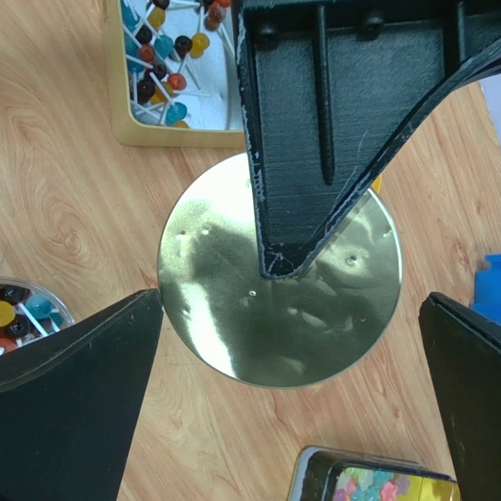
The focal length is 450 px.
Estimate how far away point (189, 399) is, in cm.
35.5
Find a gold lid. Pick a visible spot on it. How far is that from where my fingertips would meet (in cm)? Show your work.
Where the fingertips would meet: at (288, 301), depth ≈ 14.9 cm
Gold lid: at (268, 324), depth ≈ 14.7 cm
Forward = object depth − fingertip depth = 14.7 − 14.9 = -0.2 cm
Right of the fingertips ≈ -0.6 cm
Down from the fingertips ≈ 0.8 cm
Distance = √(forward² + right² + down²) = √((-0.2)² + (-0.6)² + 0.8²) = 1.0 cm
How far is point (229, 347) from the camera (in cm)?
14.8
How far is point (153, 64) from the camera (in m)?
0.343
